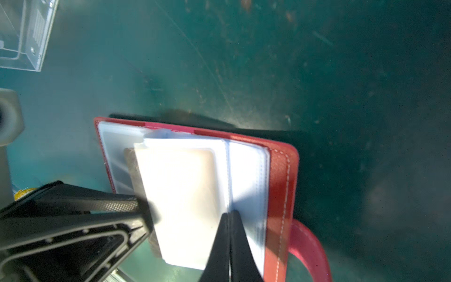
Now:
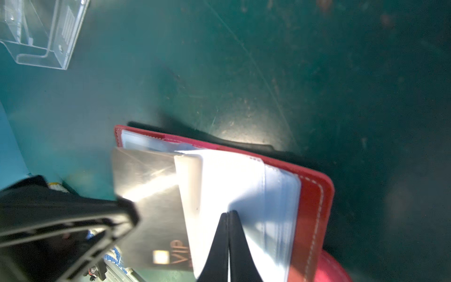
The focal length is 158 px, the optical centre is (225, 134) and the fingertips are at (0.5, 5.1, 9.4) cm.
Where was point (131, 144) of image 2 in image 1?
[110, 134]
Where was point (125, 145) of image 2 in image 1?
[103, 135]
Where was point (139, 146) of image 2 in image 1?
[118, 135]
